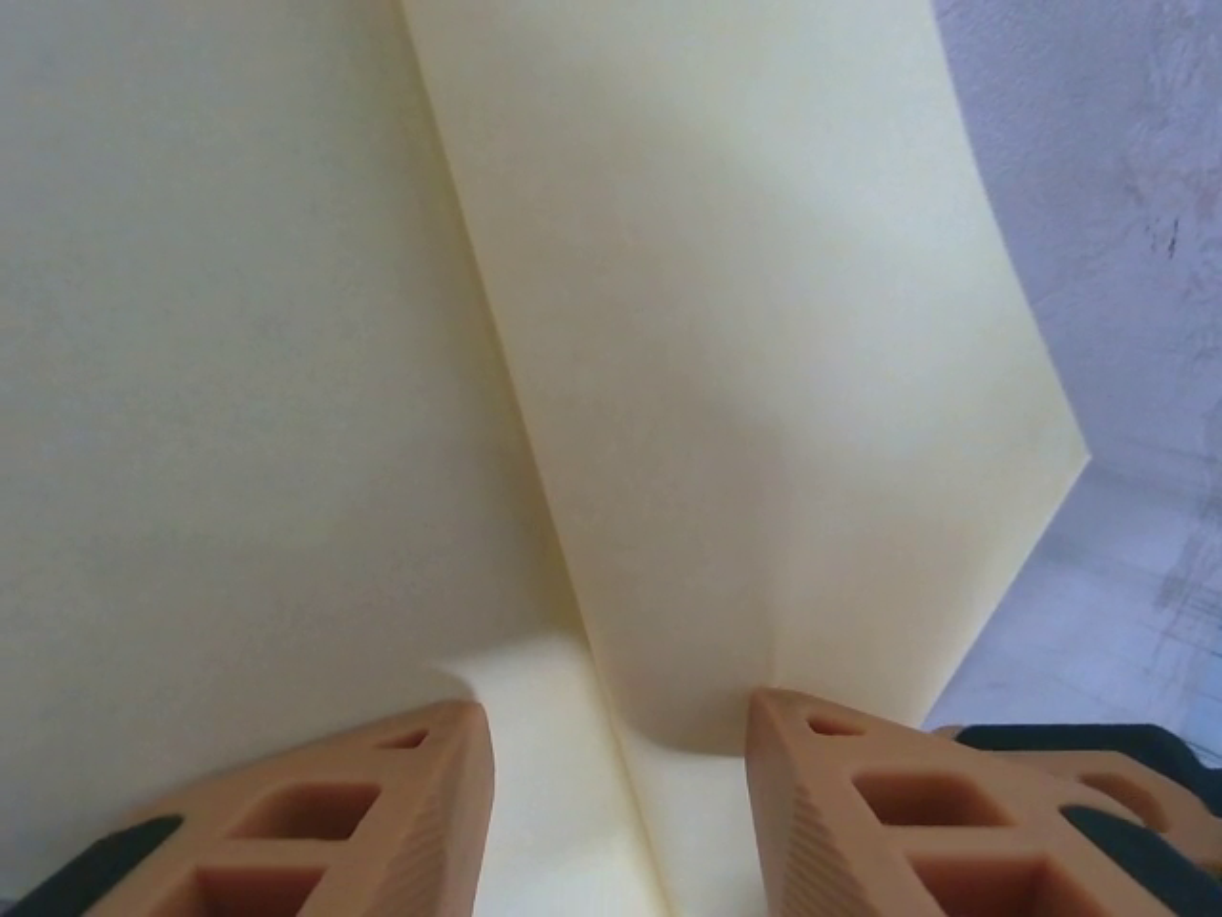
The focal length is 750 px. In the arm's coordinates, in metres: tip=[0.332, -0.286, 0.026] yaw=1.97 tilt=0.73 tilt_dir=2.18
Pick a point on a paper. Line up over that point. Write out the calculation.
Paper: pixel (764, 344)
Going straight down, the gripper lands at: (558, 687)
Gap right in the picture ≈ 0.038 m
Gap up in the picture ≈ 0.043 m
Picture right, in the arm's axes = (cos(yaw), sin(yaw)) = (cos(1.97), sin(1.97)) = (-0.389, 0.921)
Picture up, in the arm's axes = (-sin(yaw), cos(yaw)) = (-0.921, -0.389)
Move = gap right × picture right + gap up × picture up = 0.038 × (-0.389, 0.921) + 0.043 × (-0.921, -0.389) = (-0.054, 0.018) m
New position = tip + move = (0.332, -0.286) + (-0.054, 0.018) = (0.278, -0.268) m
Distance to move = √((-0.054)² + 0.018²) = 0.057 m
Lined up already (within 0.02 m)? 0.057 ≥ 0.02, so no
